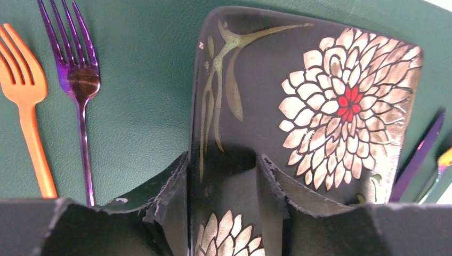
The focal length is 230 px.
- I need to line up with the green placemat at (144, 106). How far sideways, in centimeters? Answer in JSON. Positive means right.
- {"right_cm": -5.3}
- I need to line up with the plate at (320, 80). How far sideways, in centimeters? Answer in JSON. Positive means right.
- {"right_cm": 5.9}
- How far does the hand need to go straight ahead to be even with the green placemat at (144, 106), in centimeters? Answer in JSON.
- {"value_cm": 2.5}
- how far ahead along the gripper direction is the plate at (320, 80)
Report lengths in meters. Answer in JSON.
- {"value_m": 0.037}
